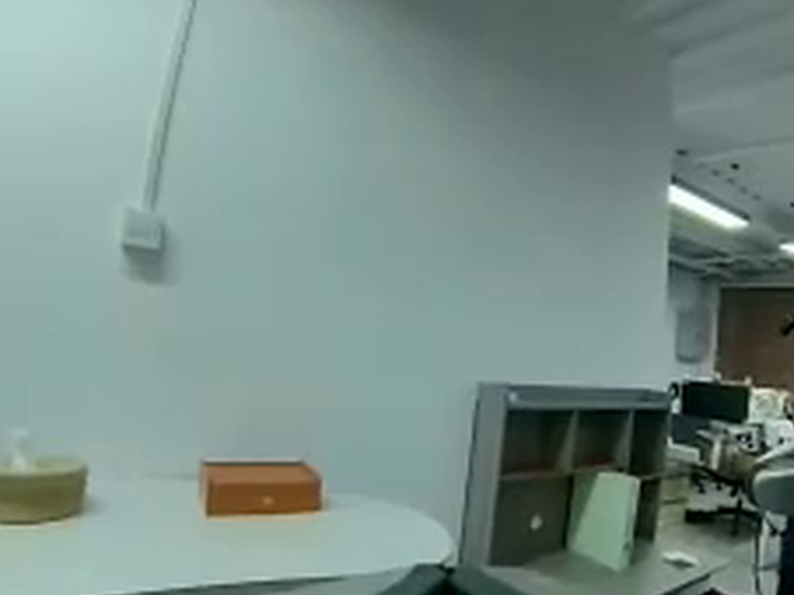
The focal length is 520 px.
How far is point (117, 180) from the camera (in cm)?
109.3
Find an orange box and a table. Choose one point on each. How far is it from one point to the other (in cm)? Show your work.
Orange box: pixel (260, 484), depth: about 104.2 cm
Table: pixel (117, 544), depth: about 78.9 cm
Difference in the image plane: about 19.0 cm
Depth difference = 104.2 - 78.9 = 25.3 cm
Total distance = sqrt(difference in the image plane^2 + depth difference^2) = sqrt(19.0^2 + 25.3^2) = 31.6 cm
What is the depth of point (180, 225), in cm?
117.4
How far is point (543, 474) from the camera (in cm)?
164.2
